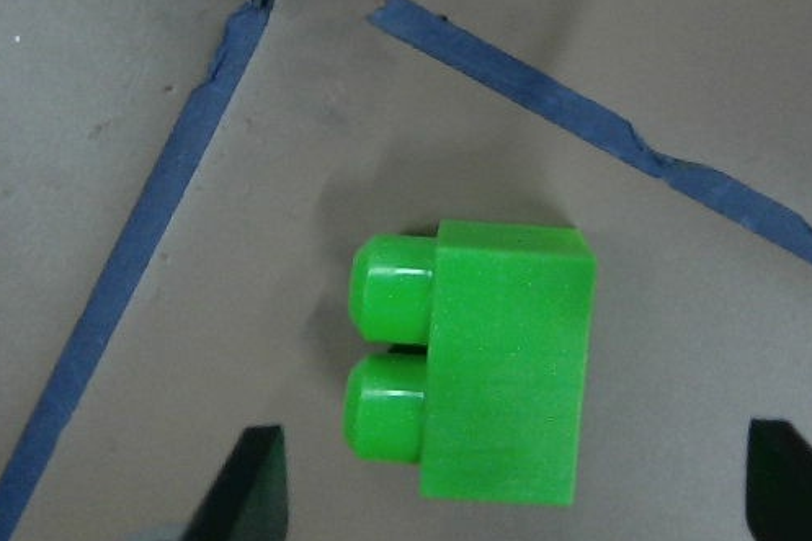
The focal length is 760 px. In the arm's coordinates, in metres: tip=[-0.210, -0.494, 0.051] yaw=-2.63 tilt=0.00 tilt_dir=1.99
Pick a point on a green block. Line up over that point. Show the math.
Green block: pixel (494, 296)
Going straight down, the gripper lands at: (508, 412)
Error right in the picture: about -0.003 m
Error up in the picture: about 0.028 m
Picture right, in the arm's axes = (cos(yaw), sin(yaw)) = (cos(-2.63), sin(-2.63)) = (-0.872, -0.490)
Picture up, in the arm's axes = (-sin(yaw), cos(yaw)) = (0.490, -0.872)
Move = error right * picture right + error up * picture up = -0.003 * (-0.872, -0.490) + 0.028 * (0.490, -0.872) = (0.016, -0.023) m
Goal = tip + move = (-0.210, -0.494) + (0.016, -0.023) = (-0.194, -0.517) m
Distance to move = sqrt(0.016^2 + (-0.023)^2) = 0.028 m
Lined up before moving (within 0.02 m)? 0.028 >= 0.02, so no
